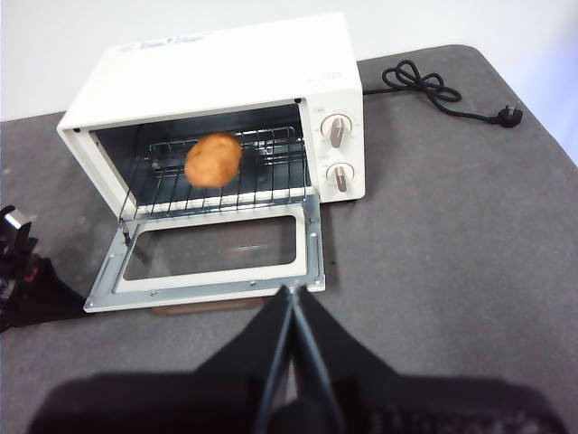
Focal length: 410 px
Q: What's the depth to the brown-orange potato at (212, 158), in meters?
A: approx. 0.515 m
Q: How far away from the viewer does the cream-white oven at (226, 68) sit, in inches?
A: approx. 20.4 in
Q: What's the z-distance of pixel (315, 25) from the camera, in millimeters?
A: approx. 572 mm
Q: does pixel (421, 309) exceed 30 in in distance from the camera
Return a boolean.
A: false
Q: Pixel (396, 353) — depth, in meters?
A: approx. 0.452 m
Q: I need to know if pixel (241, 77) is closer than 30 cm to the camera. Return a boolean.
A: false
